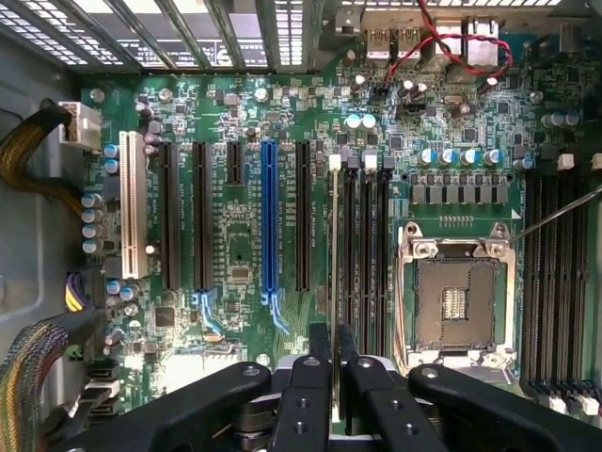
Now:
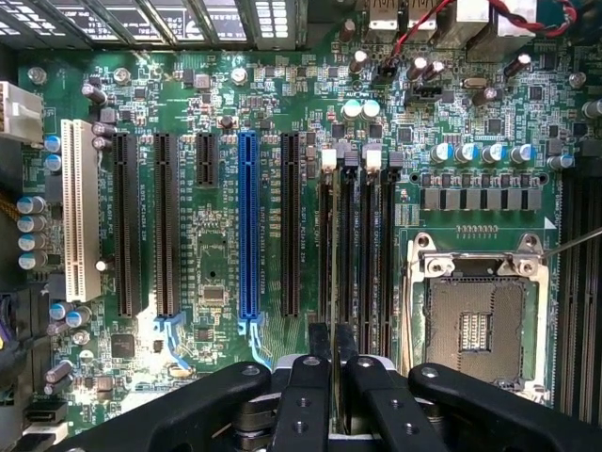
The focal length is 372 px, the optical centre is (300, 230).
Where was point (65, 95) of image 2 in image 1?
[119, 111]
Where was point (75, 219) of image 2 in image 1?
[130, 212]
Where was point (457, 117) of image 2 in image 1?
[439, 127]
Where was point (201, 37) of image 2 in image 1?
[230, 63]
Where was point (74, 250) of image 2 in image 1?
[129, 236]
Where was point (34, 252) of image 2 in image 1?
[94, 239]
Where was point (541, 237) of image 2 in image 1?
[509, 226]
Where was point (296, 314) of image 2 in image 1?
[308, 288]
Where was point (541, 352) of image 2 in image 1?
[510, 321]
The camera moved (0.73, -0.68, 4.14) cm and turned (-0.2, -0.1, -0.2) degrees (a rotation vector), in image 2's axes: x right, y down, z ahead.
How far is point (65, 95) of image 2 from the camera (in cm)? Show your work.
Match in image 1: (119, 111)
Lens distortion: small
Without the rotation = (119, 111) rotated by (0.2, 0.1, 0.2) degrees = (120, 109)
Disparity in x = 120 - 65 = 55 px
Pixels from centre = 120 - 300 = -180 px
Depth = (focal length · move right - pixels from centre · move ahead) / disparity = (372 · 0.73 - (-180) · 4.14) / 55 = (271.56 - (-745.2)) / 55 = 1016.76 / 55 = 18.5 cm
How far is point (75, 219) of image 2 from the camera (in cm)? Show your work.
Match in image 1: (130, 212)
Lens distortion: small
Without the rotation = (130, 212) rotated by (0.2, 0.1, 0.2) degrees = (131, 210)
Disparity in x = 131 - 75 = 56 px
Pixels from centre = 131 - 300 = -169 px
Depth = (focal length · move right - pixels from centre · move ahead) / disparity = (372 · 0.73 - (-169) · 4.14) / 56 = (271.56 - (-699.66)) / 56 = 971.22 / 56 = 17.3 cm
